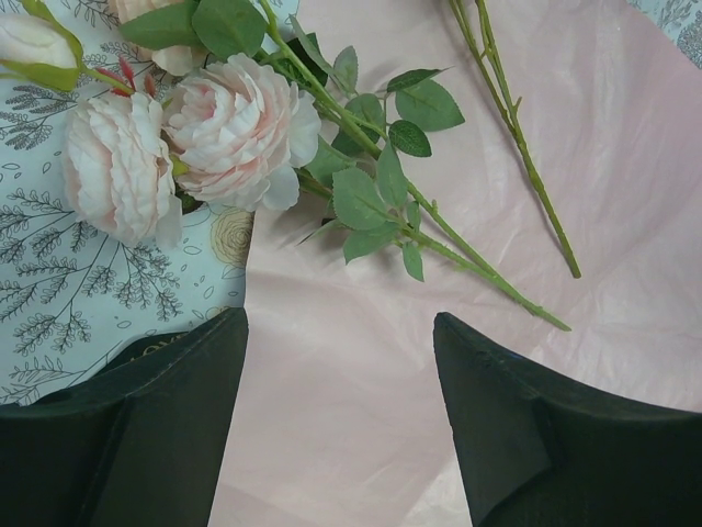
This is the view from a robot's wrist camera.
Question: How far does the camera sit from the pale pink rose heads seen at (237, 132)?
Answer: 17.9 centimetres.

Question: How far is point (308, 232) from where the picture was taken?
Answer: 28.1 centimetres.

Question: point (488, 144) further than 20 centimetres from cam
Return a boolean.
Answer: True

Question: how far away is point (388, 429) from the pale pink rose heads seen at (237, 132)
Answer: 26.5 centimetres.

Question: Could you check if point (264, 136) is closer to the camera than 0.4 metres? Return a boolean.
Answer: True

